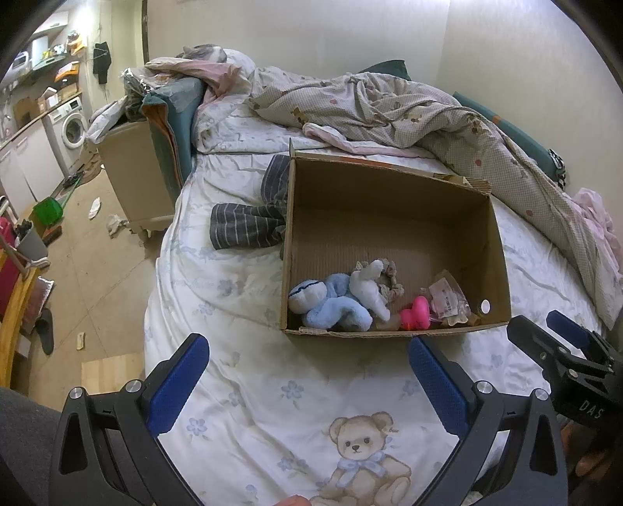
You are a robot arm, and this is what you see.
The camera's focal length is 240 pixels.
In this photo, does the white floral bedsheet at (241, 311) lie less than 600 mm from the point the shot was taken from?
yes
Work out how far the point at (393, 202) is from the camera's viewpoint. No need to be exact. Tell me briefly.
About 316 mm.
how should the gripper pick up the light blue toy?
squeeze it gently around its soft body and lift it straight up so it clears the sides.
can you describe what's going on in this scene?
an open cardboard box with a few soft toys in it is sitting on an unmade bed with a light patterned sheet. a rumpled blanket is bunched up behind it, and dark gripper jaws with blue pads reach in from the bottom. off to the left there's a cluttered floor and a washing machine.
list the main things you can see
box, soft toys, bed, blanket, striped cloth, washing machine, gripper jaws
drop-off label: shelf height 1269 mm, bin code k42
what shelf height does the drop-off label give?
the label gives a shelf height of 1269 mm.
